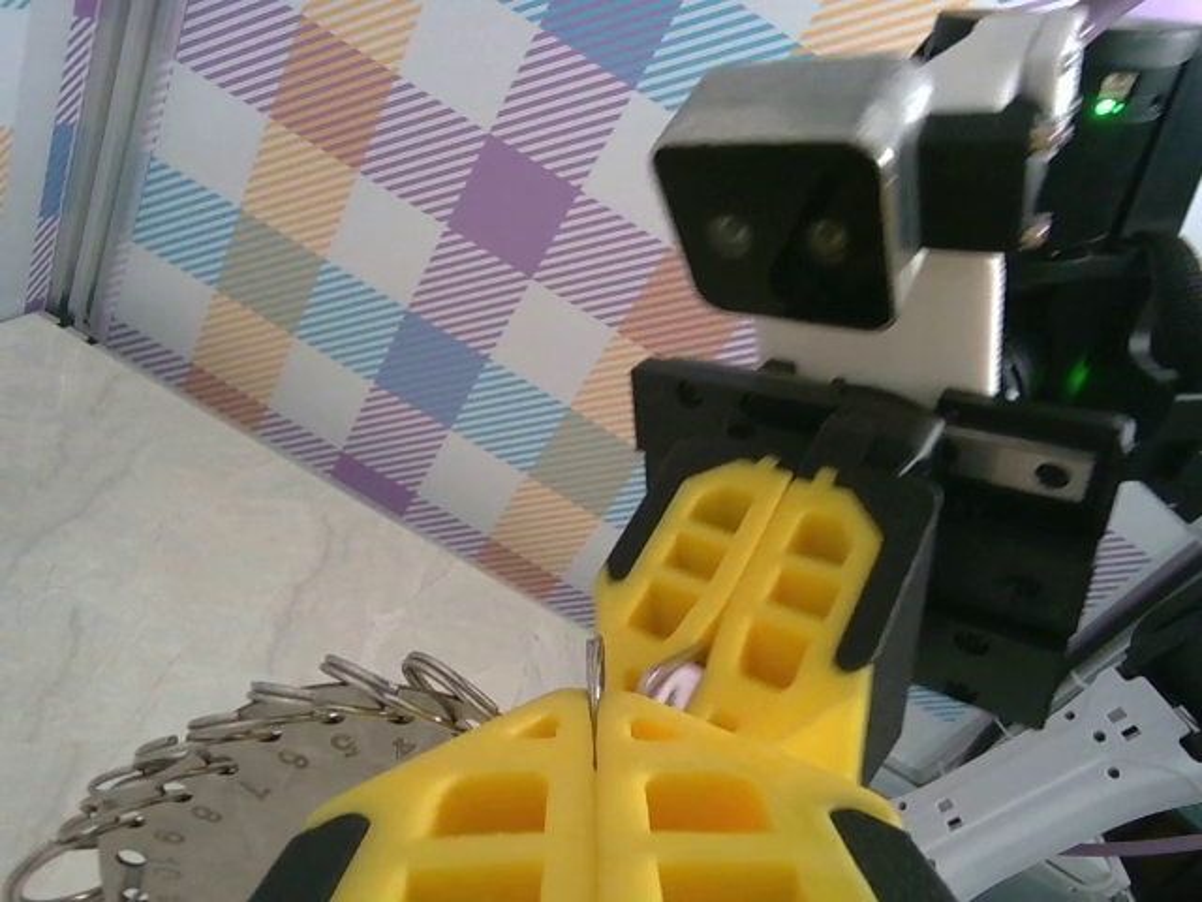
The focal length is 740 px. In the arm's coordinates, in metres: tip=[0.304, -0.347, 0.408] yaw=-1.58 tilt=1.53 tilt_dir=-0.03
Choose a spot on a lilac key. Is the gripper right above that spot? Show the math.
Lilac key: pixel (673, 681)
Spot straight below the gripper: below the picture
Error right in the picture ≈ 0.016 m
Error up in the picture ≈ 0.018 m
Picture right, in the arm's axes = (cos(yaw), sin(yaw)) = (cos(-1.58), sin(-1.58)) = (-0.009, -1.000)
Picture up, in the arm's axes = (-sin(yaw), cos(yaw)) = (1.000, -0.009)
Move = error right · picture right + error up · picture up = 0.016 · (-0.009, -1.000) + 0.018 · (1.000, -0.009) = (0.018, -0.016) m
Target = tip + move = (0.304, -0.347) + (0.018, -0.016) = (0.322, -0.363) m
Length of the move = √(0.018² + (-0.016)²) = 0.024 m
Lined up (within 0.02 m)? 0.024 ≥ 0.02, so no
